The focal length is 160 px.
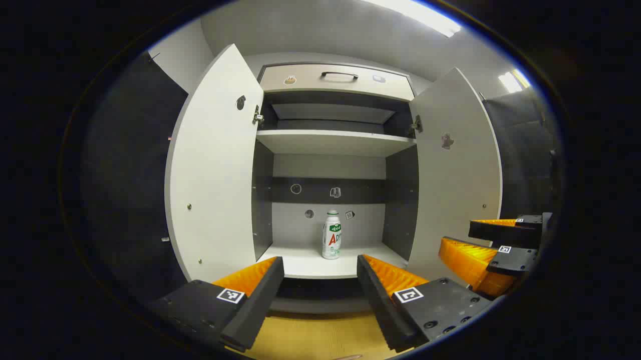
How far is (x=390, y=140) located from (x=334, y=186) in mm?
325

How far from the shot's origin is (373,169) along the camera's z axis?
688mm

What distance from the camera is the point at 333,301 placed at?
0.451 metres

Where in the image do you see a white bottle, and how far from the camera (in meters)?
(331, 235), 0.511 meters

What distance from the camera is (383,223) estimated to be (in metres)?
0.675

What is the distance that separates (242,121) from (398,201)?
59.2cm

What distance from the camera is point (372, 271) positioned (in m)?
0.113

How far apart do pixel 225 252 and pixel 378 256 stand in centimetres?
51.4

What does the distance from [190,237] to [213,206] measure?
8.1cm

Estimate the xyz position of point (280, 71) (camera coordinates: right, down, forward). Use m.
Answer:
(-0.137, -0.441, 0.422)

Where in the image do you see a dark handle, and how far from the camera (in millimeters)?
(339, 75), 421 millimeters

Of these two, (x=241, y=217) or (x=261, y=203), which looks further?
(x=261, y=203)

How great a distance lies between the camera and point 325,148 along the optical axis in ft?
1.901

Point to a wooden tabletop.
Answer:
(321, 335)

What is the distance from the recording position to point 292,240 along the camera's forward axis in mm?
658

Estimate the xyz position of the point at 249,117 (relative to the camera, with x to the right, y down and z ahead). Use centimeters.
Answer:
(-17.8, -18.7, 34.6)

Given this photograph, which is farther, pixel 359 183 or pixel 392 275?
pixel 359 183

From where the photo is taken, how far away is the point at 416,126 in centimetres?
40.7

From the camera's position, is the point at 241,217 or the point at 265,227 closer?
the point at 241,217

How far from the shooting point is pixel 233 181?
0.301 m
